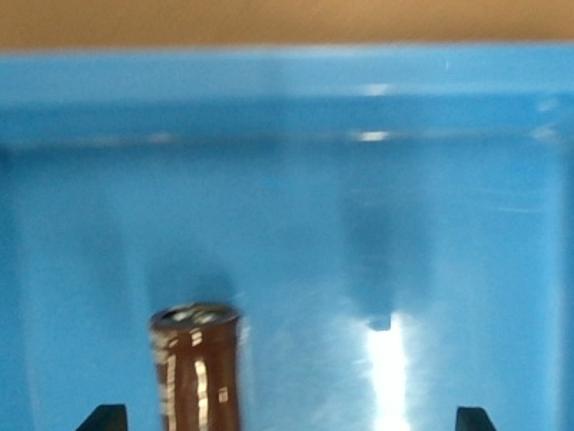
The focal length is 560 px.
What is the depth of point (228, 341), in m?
0.174
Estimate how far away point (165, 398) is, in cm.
17.1
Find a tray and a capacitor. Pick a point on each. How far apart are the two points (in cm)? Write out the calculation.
Tray: pixel (294, 92), depth ≈ 15.8 cm
Capacitor: pixel (201, 407), depth ≈ 17.0 cm
Difference across the image ≈ 9.8 cm
Depth difference = 17.0 - 15.8 = 1.2 cm
Distance = sqrt(difference across the image^2 + depth difference^2) = sqrt(9.8^2 + 1.2^2) = 9.9 cm
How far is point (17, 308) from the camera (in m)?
0.190
